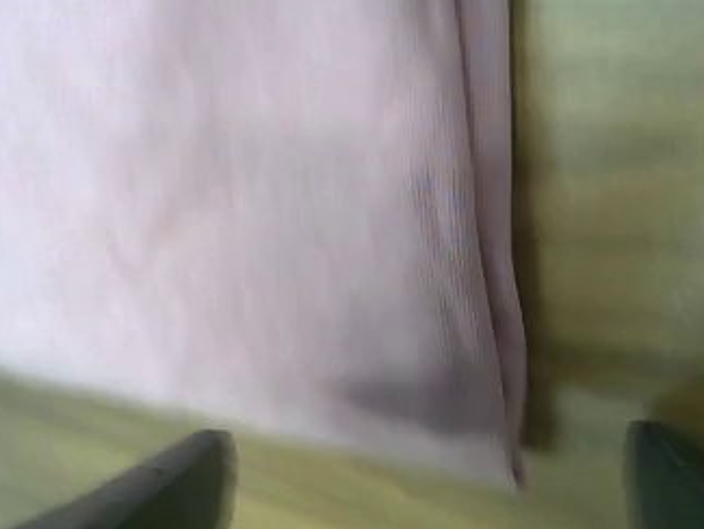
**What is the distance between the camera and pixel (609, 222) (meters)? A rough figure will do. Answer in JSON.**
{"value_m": 0.13}

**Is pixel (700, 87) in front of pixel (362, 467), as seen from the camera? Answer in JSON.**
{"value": true}

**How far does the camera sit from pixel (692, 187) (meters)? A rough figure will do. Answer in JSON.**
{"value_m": 0.12}

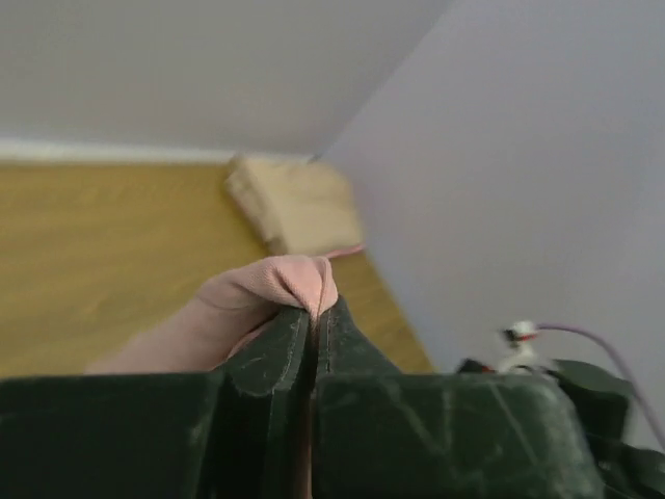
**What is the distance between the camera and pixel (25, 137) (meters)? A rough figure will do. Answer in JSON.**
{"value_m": 0.53}

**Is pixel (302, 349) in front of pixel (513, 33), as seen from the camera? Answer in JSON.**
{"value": true}

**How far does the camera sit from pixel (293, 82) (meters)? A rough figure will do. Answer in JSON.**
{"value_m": 0.70}

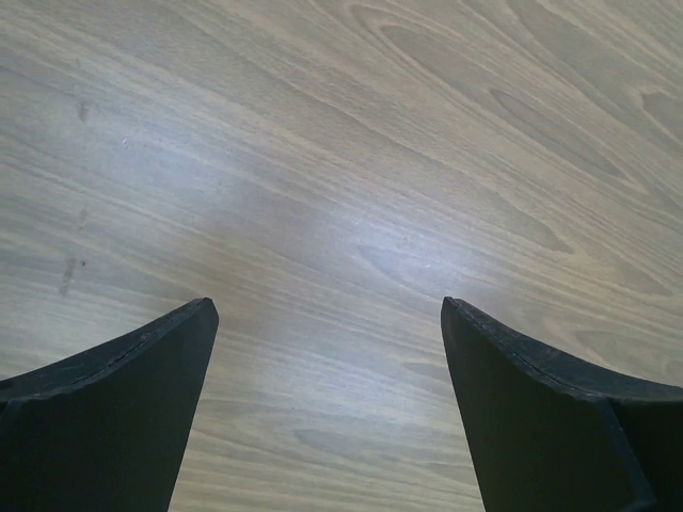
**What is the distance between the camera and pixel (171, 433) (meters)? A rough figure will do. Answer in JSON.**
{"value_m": 0.11}

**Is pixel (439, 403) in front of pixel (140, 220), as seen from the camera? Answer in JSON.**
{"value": false}

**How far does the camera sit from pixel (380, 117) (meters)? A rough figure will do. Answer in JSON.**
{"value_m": 0.29}

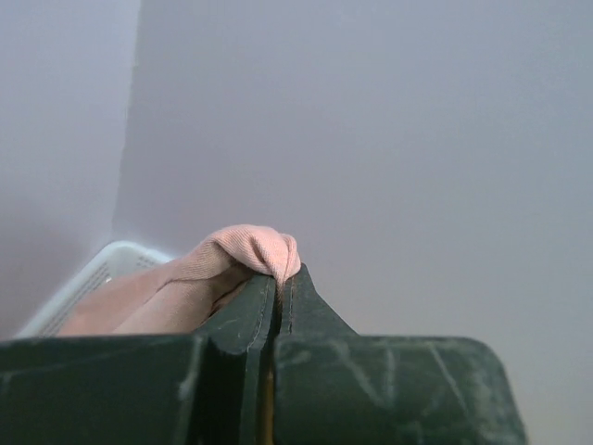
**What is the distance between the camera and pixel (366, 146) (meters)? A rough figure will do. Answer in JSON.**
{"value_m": 0.41}

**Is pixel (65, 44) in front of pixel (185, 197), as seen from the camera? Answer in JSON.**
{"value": true}

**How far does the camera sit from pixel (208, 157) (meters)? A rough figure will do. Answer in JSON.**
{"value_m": 0.47}

